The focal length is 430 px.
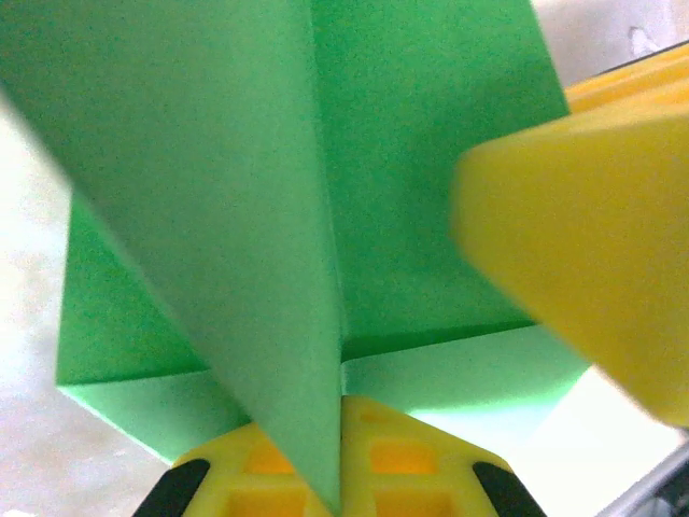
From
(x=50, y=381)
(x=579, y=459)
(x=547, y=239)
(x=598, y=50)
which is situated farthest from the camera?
(x=579, y=459)

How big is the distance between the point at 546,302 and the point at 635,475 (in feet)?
0.791

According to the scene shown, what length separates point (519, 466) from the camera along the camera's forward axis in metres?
0.158

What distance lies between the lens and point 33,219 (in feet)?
0.204

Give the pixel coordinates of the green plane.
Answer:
(248, 215)

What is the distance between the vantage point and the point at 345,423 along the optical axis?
77mm

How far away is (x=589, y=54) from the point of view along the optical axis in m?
0.105

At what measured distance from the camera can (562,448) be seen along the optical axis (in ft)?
0.559

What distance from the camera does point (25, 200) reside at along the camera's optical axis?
0.061 m

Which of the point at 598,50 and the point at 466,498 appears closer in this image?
the point at 466,498

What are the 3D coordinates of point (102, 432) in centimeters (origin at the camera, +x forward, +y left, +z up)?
(7.8, 4.4, -3.2)

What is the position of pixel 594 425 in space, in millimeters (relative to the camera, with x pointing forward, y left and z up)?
(178, -109, -69)

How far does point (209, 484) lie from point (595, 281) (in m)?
0.055

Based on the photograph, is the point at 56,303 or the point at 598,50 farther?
the point at 598,50

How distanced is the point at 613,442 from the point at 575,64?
172mm

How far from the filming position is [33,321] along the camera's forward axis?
67 mm

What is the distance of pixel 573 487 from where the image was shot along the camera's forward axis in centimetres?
18.9

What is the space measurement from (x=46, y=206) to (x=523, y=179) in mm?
67
